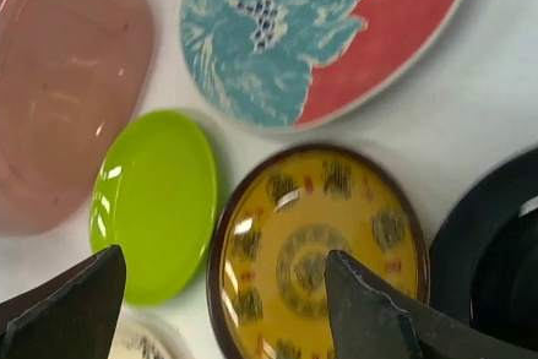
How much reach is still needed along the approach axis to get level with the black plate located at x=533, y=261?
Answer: 0.034 m.
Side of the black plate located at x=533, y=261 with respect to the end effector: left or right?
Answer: Right.
